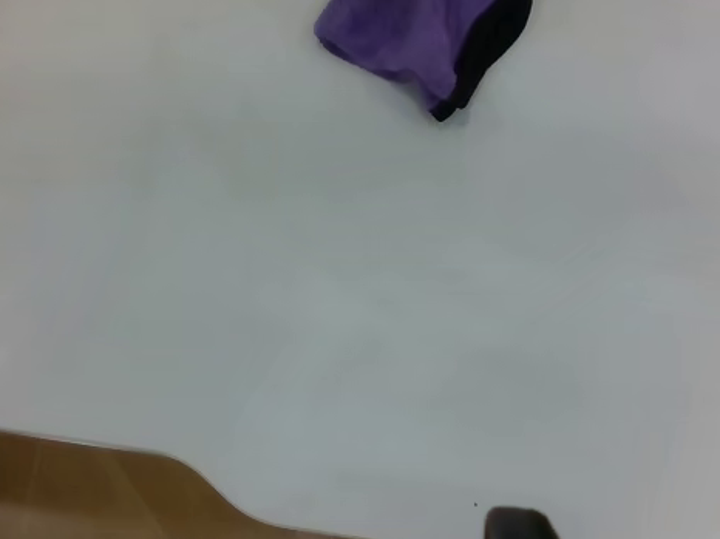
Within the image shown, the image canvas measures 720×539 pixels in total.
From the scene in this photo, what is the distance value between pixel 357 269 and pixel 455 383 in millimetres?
73

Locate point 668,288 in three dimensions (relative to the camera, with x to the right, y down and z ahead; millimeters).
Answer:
(145, 9, 454)

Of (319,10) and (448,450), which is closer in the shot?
(448,450)

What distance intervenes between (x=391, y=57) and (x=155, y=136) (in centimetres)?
12.8

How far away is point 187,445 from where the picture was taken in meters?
0.439

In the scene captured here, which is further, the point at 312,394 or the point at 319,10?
the point at 319,10

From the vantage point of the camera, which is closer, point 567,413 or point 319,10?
point 567,413

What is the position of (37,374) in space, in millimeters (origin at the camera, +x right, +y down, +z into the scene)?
(-157, 51, 451)

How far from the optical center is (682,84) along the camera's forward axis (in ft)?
1.590

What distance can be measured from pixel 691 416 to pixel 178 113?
29.1 centimetres

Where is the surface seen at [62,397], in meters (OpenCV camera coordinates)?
(-0.144, 0.062, 0.447)

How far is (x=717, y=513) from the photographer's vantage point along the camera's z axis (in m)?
0.423

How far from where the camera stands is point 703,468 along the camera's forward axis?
1.408 ft

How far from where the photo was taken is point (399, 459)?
1.423 feet

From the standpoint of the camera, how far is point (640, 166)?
47.3 cm

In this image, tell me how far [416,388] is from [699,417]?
12.8 cm

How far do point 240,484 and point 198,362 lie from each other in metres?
0.062

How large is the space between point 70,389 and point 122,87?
16.2cm

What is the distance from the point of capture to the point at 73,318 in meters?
0.459

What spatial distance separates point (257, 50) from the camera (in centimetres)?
49.9

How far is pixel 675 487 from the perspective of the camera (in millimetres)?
427
